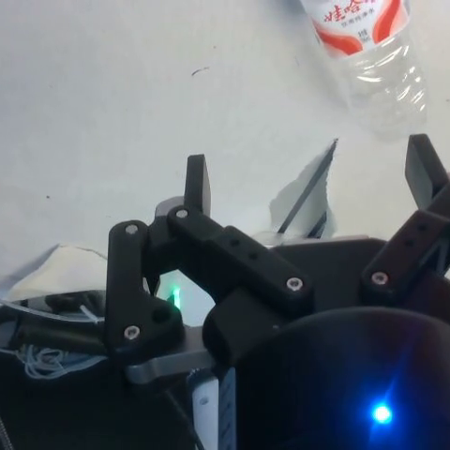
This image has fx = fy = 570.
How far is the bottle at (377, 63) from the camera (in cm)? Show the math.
Real size ≈ 5.7 cm
Opposite edges: (334, 72), (416, 56)
Size in the image = √((416 − 334)² + (72 − 56)²) = 84 px
Depth = focal length × real size / size in the image = 570 × 5.7 / 84 = 38.7 cm
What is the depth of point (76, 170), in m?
0.542
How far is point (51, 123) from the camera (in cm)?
49.0
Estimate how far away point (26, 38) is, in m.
0.420
